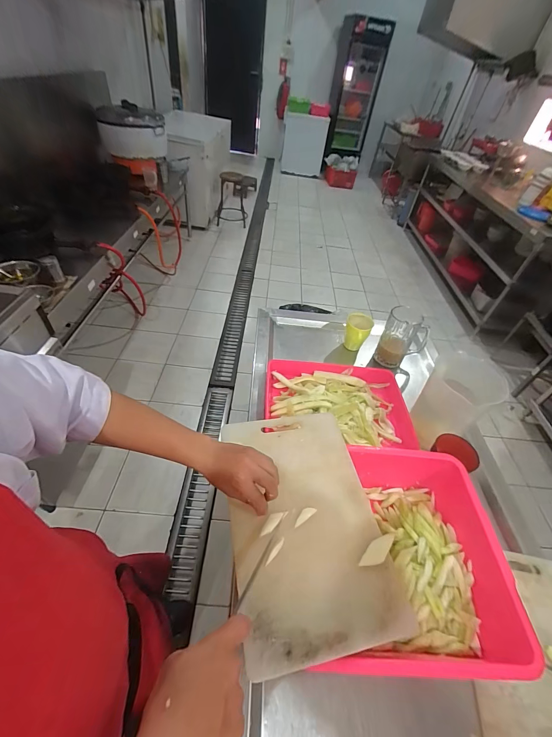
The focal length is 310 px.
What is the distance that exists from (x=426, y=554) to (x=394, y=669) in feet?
0.653

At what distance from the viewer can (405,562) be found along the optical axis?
1.736ft

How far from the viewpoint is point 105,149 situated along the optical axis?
2116mm

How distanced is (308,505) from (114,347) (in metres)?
1.976

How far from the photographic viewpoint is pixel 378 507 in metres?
0.640

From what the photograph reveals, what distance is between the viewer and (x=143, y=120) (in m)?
2.076

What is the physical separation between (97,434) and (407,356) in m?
0.861

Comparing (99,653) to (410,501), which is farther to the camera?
(410,501)

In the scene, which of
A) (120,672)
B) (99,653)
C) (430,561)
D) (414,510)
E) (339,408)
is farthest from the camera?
(339,408)

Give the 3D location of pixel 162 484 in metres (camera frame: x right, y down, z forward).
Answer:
(-0.533, 0.543, 1.451)

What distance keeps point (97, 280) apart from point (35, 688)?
1971mm

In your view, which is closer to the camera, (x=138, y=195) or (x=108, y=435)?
(x=108, y=435)

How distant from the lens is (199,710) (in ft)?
0.862

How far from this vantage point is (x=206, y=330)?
2.254m

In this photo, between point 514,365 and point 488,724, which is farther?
point 514,365

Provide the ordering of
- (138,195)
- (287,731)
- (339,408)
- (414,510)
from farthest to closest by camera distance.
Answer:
(138,195) → (339,408) → (414,510) → (287,731)

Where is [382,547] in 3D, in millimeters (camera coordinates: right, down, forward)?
(160, 269, 465)

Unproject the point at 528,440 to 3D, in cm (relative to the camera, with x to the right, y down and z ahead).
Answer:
(155.1, 44.1, 190.1)

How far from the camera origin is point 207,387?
6.259 ft

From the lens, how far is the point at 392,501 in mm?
645

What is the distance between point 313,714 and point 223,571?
3.002ft

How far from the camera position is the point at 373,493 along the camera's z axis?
0.660 m

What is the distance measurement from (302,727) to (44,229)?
1937 millimetres
